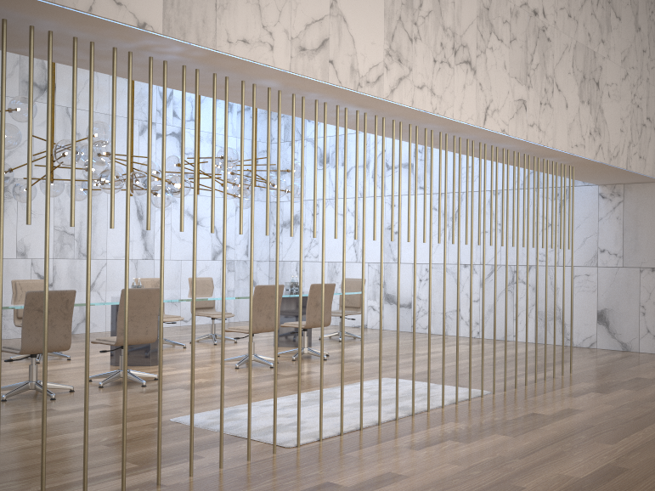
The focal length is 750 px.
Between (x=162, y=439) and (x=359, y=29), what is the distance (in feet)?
10.6

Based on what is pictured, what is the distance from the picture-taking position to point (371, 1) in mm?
5434

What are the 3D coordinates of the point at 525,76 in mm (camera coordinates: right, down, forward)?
(1922, -1645, 7347)

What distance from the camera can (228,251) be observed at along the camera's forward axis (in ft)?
49.6

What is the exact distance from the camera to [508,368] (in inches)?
365

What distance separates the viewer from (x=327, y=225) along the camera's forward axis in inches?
591

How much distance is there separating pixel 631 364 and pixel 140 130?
8954 mm

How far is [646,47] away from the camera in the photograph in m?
10.1

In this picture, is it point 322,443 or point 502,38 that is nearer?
point 322,443

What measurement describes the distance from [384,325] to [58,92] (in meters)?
6.99

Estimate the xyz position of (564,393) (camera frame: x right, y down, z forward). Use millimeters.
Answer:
(2371, 1484, 7537)

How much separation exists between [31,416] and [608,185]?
8.85m

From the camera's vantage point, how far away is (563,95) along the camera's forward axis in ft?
26.4

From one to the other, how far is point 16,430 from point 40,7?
337 cm

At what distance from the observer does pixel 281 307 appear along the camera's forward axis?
11.1 m

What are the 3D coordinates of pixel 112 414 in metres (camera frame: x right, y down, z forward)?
(-1.79, 1.40, 6.24)

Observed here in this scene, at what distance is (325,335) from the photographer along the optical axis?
482 inches

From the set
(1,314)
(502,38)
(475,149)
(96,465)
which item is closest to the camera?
(1,314)

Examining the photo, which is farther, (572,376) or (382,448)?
(572,376)

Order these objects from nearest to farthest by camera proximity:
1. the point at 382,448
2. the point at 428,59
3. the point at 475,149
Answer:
the point at 382,448, the point at 428,59, the point at 475,149

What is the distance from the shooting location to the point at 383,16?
555 cm

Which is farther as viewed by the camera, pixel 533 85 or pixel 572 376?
pixel 572 376

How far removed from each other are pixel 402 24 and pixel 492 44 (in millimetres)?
1437
